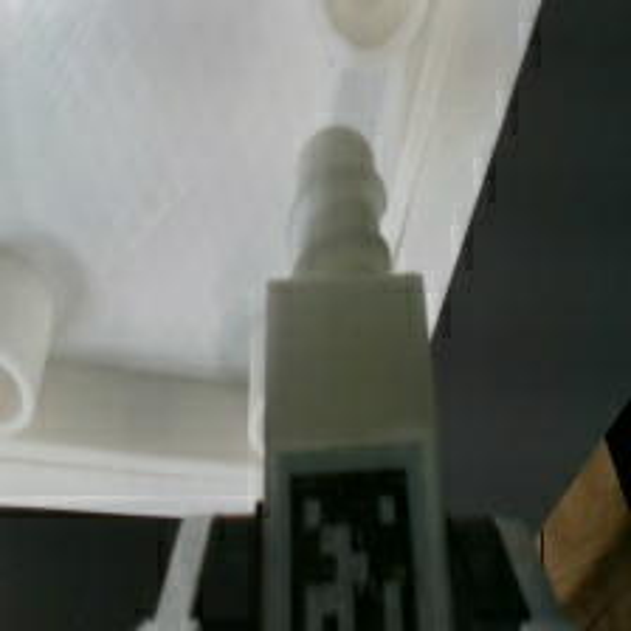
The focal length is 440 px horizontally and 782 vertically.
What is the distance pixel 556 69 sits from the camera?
0.158 meters

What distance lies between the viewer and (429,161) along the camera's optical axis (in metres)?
0.139

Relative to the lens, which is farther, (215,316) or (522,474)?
(522,474)

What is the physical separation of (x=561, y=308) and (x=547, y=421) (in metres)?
0.055

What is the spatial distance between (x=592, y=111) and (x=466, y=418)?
0.111 metres

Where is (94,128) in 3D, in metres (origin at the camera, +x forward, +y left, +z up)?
(0.154, 0.078, 0.035)

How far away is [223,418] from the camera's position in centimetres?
19.9

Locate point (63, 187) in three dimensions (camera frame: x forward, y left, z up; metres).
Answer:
(0.162, 0.093, 0.025)

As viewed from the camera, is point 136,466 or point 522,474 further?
point 522,474

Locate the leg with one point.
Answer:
(345,325)

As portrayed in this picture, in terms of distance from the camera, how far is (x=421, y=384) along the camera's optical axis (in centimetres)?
7.6

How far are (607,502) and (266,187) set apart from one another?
189.5 centimetres

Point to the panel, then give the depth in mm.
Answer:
(170,170), 163 mm

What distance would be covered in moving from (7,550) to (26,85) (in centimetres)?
19.2

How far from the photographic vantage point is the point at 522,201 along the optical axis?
0.184m

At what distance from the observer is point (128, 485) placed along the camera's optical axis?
0.196 meters

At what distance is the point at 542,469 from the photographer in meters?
0.274

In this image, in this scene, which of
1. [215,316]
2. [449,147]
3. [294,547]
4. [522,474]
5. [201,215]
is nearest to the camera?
[294,547]

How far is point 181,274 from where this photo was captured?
0.184 m
